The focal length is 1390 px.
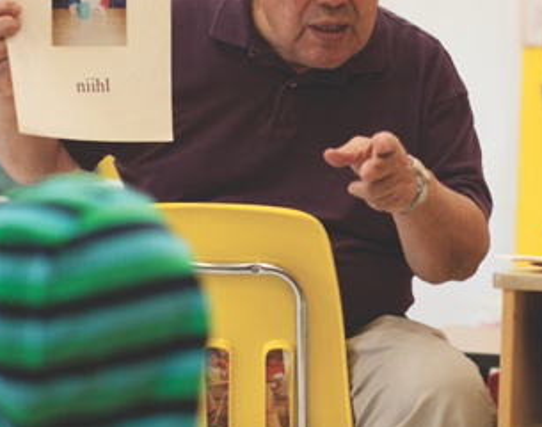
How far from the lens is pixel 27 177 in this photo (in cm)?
225

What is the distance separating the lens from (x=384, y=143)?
1.73m

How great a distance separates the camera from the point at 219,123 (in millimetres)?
2202

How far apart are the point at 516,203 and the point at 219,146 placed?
3.24 meters

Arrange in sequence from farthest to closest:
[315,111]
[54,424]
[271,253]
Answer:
1. [315,111]
2. [271,253]
3. [54,424]

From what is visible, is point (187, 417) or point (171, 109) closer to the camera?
point (187, 417)

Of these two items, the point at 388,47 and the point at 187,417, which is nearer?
the point at 187,417

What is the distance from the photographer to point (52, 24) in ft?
6.66

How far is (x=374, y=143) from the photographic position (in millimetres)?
1734

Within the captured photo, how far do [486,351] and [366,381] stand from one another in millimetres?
813

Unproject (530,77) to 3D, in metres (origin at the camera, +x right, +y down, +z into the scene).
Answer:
(0.98, -0.51, 5.24)

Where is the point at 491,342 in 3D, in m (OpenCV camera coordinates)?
(0.46, 0.27, 2.87)

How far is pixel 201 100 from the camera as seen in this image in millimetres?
2225

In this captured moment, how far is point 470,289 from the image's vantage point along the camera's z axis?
17.7 ft

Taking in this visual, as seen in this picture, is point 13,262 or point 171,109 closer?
point 13,262

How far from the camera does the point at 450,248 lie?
1993 millimetres

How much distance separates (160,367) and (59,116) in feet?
4.41

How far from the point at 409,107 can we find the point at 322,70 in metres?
0.15

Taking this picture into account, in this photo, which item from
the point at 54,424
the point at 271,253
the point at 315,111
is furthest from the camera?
the point at 315,111

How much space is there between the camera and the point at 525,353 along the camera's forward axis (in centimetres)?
191

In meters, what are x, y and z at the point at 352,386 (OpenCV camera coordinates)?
(0.11, 0.24, 1.93)

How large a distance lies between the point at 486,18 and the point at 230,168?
11.3 feet

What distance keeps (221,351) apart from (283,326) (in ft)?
0.32
